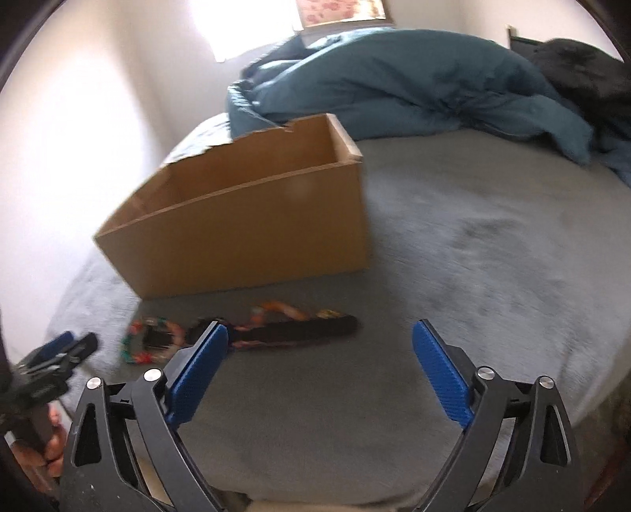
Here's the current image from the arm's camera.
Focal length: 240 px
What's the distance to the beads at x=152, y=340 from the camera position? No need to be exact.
8in

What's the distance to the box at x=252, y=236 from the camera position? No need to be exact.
7in

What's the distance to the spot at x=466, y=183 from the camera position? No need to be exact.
12in

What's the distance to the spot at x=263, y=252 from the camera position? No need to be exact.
7in

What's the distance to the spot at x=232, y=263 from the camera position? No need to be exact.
7in

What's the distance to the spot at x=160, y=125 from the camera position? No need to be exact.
62in

